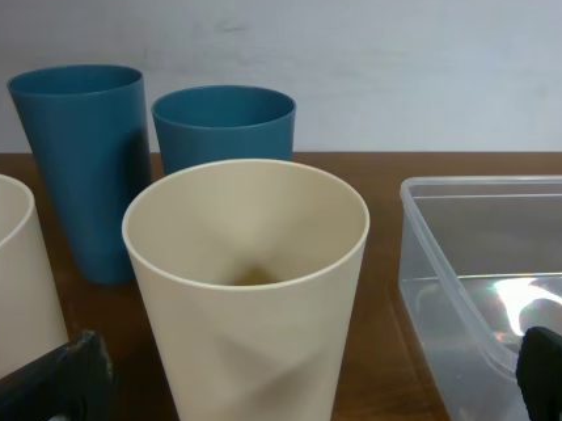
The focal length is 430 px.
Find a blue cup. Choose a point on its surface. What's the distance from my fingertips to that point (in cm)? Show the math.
Where the fingertips would meet: pixel (316, 352), depth ≈ 9.5 cm
Blue cup: pixel (80, 106), depth ≈ 27.9 cm
Ahead = object depth − fingertip depth = 27.9 − 9.5 = 18.4 cm
Right of the fingertips ≈ -15.8 cm
Down from the fingertips ≈ -9.6 cm
Straight-line distance = √(ahead² + right² + down²) = √(18.4² + (-15.8)² + (-9.6)²) = 26.1 cm
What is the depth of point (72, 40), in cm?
53.9
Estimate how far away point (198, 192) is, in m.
0.190
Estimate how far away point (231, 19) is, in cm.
55.1
